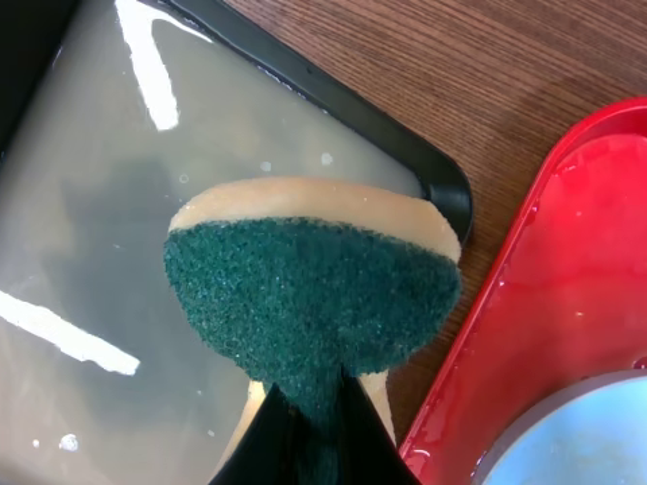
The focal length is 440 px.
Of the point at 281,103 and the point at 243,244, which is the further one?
the point at 281,103

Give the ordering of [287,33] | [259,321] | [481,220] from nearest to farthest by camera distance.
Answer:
[259,321] → [287,33] → [481,220]

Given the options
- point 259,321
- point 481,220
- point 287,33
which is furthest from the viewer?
point 481,220

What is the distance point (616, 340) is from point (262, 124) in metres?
0.21

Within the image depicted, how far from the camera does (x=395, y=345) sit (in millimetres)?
88

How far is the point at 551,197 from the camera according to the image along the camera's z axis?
207 mm

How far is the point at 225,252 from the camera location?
8.6 centimetres

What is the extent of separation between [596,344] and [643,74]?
132 mm

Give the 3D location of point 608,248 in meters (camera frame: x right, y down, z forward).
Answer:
(0.140, 0.003, 0.214)

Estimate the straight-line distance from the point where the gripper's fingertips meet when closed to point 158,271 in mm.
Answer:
136

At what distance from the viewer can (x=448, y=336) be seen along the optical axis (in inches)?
8.59

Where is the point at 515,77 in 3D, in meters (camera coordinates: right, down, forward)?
(0.087, -0.075, 0.198)

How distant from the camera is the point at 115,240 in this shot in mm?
201

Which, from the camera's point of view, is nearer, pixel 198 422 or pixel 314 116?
pixel 314 116

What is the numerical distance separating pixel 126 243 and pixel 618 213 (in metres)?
0.23

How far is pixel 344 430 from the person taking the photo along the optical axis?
0.230 feet

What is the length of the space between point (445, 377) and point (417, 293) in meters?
0.15

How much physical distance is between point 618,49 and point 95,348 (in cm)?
28.2

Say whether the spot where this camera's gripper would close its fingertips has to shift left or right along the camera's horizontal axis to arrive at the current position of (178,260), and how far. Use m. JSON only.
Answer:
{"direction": "left", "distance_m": 0.028}

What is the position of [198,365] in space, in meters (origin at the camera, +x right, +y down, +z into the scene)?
(-0.062, 0.061, 0.217)

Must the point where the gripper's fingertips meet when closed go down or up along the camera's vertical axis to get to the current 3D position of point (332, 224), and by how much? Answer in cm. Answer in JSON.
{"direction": "up", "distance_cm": 3.7}

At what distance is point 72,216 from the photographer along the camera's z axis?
19.8 cm

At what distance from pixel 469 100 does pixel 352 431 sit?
0.565 ft

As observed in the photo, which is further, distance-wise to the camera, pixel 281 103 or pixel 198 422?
pixel 198 422

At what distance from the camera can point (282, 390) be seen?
0.270ft

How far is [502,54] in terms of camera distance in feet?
0.64

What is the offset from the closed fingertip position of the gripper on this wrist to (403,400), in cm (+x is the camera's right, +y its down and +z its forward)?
(4.3, 4.8, 13.0)
